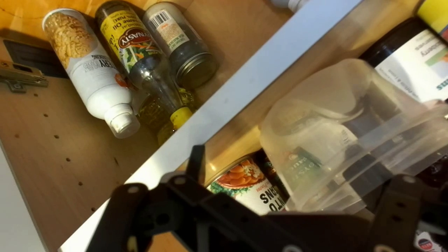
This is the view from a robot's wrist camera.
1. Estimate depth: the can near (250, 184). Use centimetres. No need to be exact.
28 cm
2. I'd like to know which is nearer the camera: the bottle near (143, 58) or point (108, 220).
Point (108, 220)
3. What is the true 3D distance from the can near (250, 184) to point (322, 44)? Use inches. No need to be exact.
7 in
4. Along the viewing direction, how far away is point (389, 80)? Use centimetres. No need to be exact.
21 cm
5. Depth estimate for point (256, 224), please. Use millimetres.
81 mm
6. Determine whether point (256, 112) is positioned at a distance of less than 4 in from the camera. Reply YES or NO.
NO
